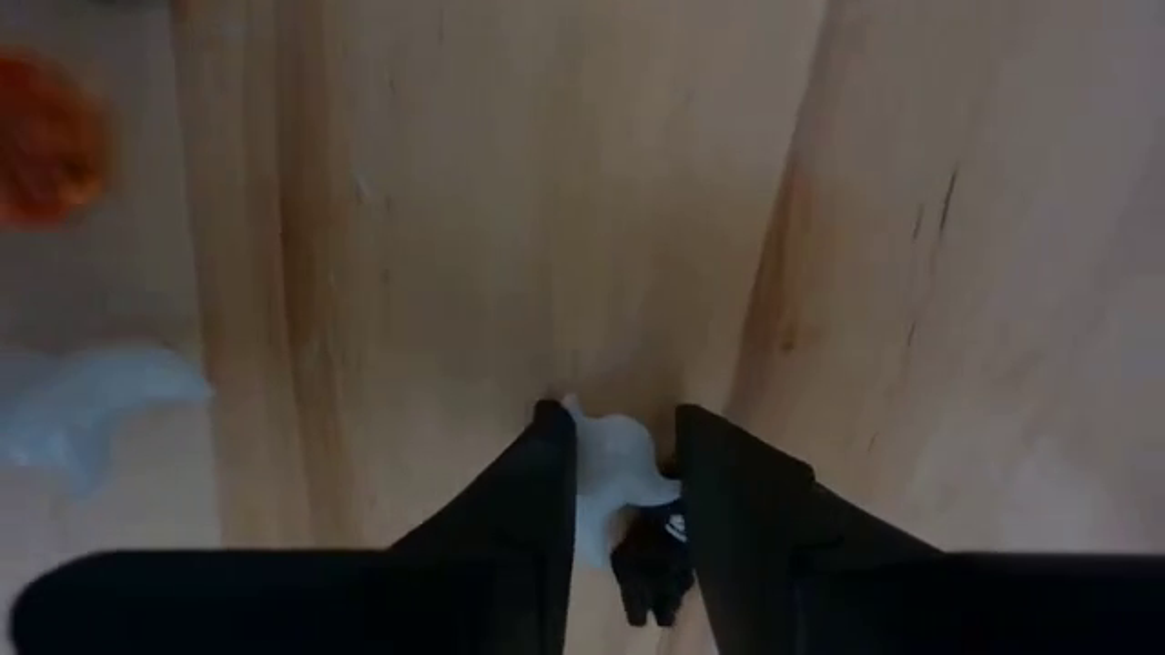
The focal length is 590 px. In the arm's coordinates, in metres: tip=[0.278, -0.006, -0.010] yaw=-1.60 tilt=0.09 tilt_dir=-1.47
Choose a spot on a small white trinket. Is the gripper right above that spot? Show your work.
Small white trinket: pixel (610, 461)
Going straight down, the gripper lands at: (641, 434)
Offset right in the picture ~ -0.006 m
Offset up in the picture ~ -0.002 m
Picture right, in the arm's axes = (cos(yaw), sin(yaw)) = (cos(-1.60), sin(-1.60)) = (-0.029, -1.000)
Picture up, in the arm's axes = (-sin(yaw), cos(yaw)) = (1.000, -0.029)
Move = offset right * picture right + offset up * picture up = -0.006 * (-0.029, -1.000) + (-0.002) * (1.000, -0.029) = (-0.002, 0.006) m
Target = tip + move = (0.278, -0.006) + (-0.002, 0.006) = (0.276, 0.000) m
Distance to move = sqrt((-0.002)**2 + 0.006**2) = 0.006 m
Lined up (within 0.02 m)? 0.006 < 0.02, so yes
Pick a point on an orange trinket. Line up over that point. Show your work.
Orange trinket: pixel (46, 135)
Going straight down, the gripper lands at: (641, 434)
Offset right in the picture ~ -0.084 m
Offset up in the picture ~ 0.054 m
Picture right, in the arm's axes = (cos(yaw), sin(yaw)) = (cos(-1.60), sin(-1.60)) = (-0.029, -1.000)
Picture up, in the arm's axes = (-sin(yaw), cos(yaw)) = (1.000, -0.029)
Move = offset right * picture right + offset up * picture up = -0.084 * (-0.029, -1.000) + 0.054 * (1.000, -0.029) = (0.056, 0.082) m
Target = tip + move = (0.278, -0.006) + (0.056, 0.082) = (0.334, 0.076) m
Distance to move = sqrt(0.056**2 + 0.082**2) = 0.099 m
Lined up already (within 0.02 m)? 0.099 >= 0.02, so no
